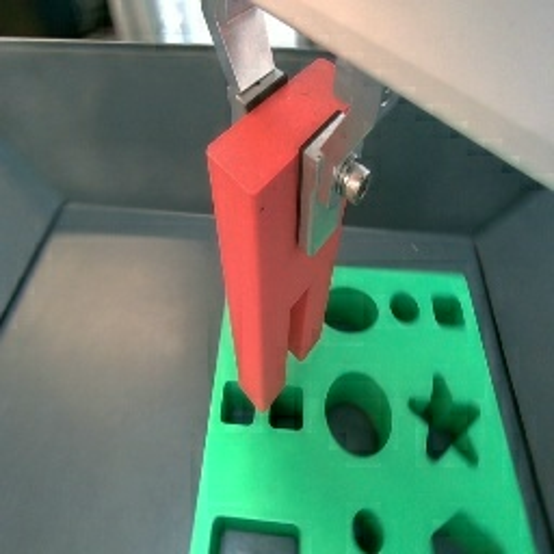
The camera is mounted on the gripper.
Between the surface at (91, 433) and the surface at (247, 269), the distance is 265 millimeters.
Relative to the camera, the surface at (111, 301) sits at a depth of 380 millimeters.
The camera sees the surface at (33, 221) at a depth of 424 millimeters.
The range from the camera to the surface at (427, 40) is 66 millimeters.
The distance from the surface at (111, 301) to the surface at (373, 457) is 298 millimeters.
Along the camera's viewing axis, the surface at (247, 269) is 132 millimeters out.
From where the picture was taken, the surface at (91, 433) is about 313 millimeters away.
